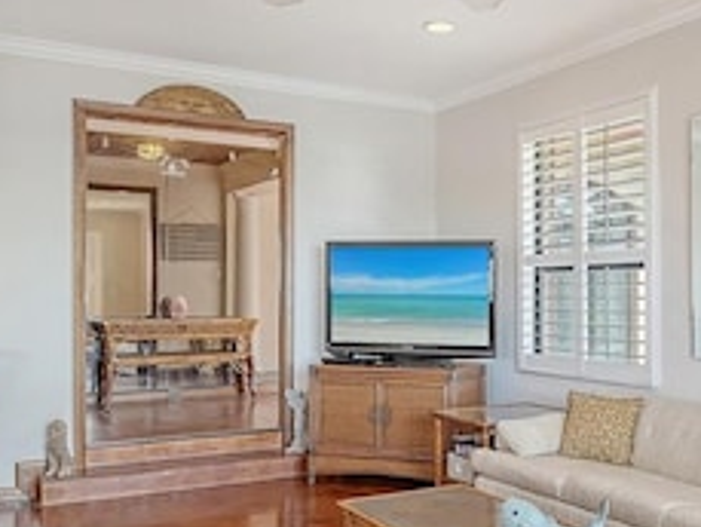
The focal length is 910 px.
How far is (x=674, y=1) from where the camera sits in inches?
170

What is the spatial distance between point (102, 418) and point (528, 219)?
4.35m

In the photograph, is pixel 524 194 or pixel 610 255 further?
pixel 524 194

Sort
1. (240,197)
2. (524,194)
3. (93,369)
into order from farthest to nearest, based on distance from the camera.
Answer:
1. (240,197)
2. (93,369)
3. (524,194)

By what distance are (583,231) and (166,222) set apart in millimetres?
7166

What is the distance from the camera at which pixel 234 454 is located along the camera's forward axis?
655 centimetres

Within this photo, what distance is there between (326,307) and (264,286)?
445 centimetres

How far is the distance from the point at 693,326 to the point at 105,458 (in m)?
3.91

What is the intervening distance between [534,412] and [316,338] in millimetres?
1962

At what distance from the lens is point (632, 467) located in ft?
14.0

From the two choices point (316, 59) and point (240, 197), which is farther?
point (240, 197)

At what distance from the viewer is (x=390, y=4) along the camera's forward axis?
4.78m

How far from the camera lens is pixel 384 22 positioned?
511cm

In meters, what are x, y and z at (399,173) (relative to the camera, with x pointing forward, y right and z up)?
(7.04, 0.41, 0.68)

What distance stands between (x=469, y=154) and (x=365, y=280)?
3.88 feet

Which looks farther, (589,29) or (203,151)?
(203,151)

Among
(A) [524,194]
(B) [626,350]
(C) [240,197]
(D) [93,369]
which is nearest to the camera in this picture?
(B) [626,350]

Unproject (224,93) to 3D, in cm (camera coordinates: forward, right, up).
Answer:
(652, -78, 113)

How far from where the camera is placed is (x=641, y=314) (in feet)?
15.6

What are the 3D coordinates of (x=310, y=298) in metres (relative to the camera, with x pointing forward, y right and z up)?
(6.79, -0.24, -0.26)

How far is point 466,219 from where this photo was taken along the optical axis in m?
6.66

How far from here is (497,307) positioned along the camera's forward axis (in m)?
6.18

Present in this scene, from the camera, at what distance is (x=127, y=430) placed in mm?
7531
